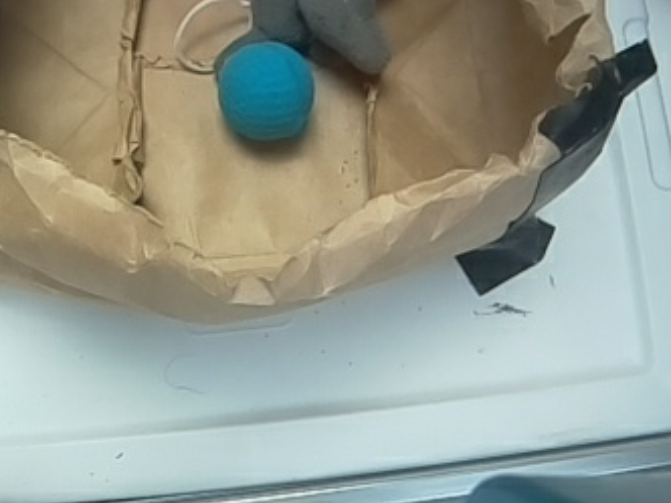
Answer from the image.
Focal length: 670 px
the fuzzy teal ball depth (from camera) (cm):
28.2
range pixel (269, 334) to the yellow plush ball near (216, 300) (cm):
Not in view.
